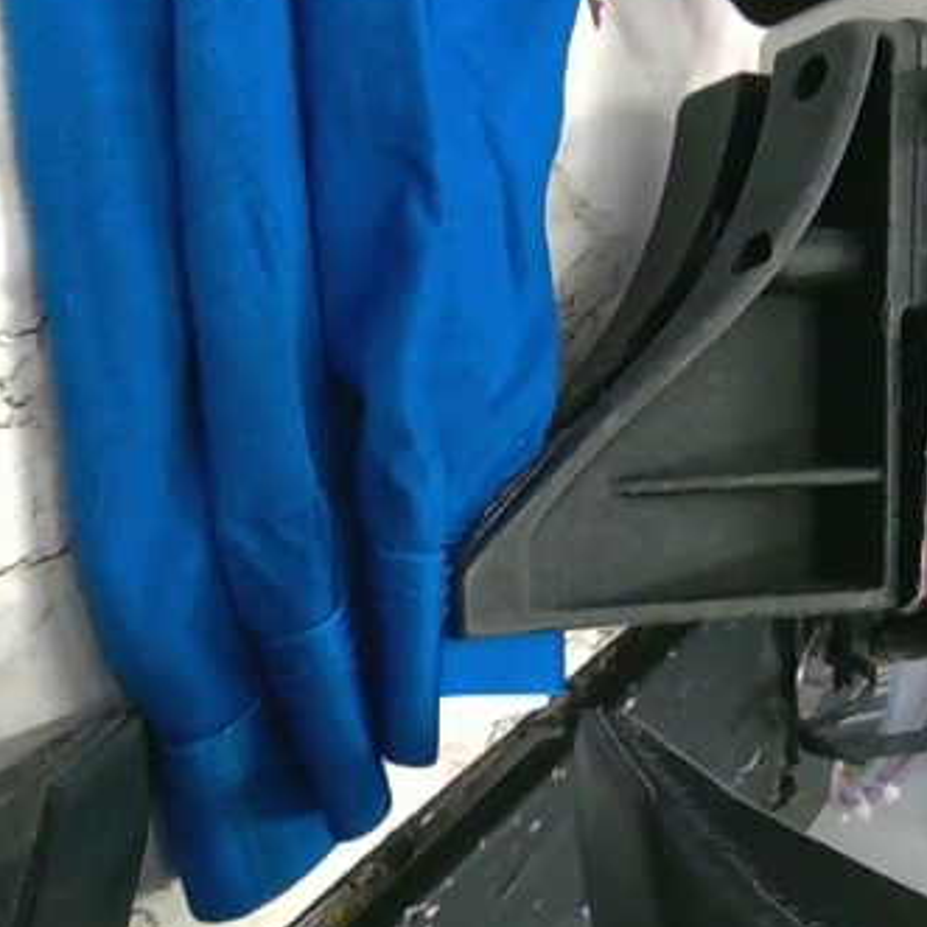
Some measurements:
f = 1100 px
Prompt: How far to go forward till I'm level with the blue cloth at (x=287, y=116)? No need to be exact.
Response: Roughly 5 cm ahead of the tips.

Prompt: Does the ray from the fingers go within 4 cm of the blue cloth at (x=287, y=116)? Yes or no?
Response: no

